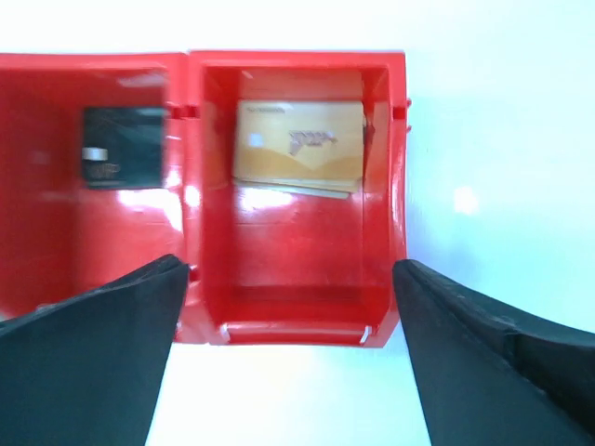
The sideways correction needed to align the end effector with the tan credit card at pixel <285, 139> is 0.5cm left.
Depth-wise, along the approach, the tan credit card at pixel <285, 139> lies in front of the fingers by 12.9cm.
